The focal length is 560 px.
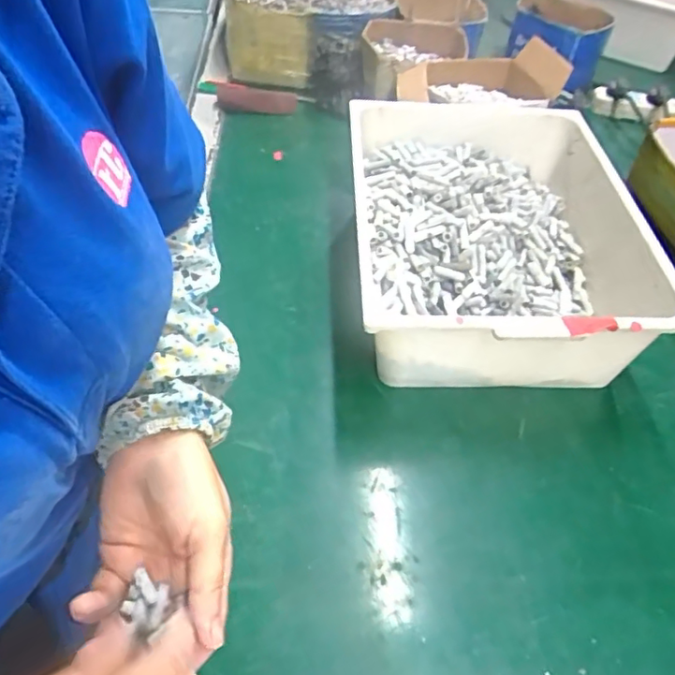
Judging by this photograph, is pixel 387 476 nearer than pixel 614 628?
No

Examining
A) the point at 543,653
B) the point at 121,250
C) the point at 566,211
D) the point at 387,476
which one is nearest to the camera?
the point at 121,250

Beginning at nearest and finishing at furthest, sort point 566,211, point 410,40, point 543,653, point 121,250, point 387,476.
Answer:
point 121,250 → point 543,653 → point 387,476 → point 566,211 → point 410,40

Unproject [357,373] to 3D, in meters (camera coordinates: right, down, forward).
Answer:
(0.020, 0.035, 0.555)

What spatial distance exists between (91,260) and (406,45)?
2.598 ft

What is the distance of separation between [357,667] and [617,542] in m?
0.221

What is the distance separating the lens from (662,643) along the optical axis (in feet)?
1.299

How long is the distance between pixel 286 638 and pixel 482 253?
0.399 meters

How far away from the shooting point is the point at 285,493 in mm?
472

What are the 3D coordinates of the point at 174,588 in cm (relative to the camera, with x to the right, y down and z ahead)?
(-8.5, 13.2, 30.2)

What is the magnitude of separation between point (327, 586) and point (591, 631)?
0.630ft

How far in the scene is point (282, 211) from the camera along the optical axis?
28.56 inches

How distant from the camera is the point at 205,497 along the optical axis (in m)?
0.291

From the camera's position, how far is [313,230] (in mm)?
694

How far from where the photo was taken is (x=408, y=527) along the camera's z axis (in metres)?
0.460

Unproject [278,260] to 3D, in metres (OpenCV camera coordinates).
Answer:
(-0.069, -0.090, 0.661)

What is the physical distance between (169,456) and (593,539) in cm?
33.7

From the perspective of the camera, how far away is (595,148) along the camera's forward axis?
63.7 centimetres

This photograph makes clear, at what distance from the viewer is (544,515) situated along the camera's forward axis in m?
0.457

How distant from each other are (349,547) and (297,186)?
492 mm

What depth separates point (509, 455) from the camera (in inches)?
19.52

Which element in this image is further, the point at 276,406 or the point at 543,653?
the point at 276,406

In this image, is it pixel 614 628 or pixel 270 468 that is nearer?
pixel 614 628
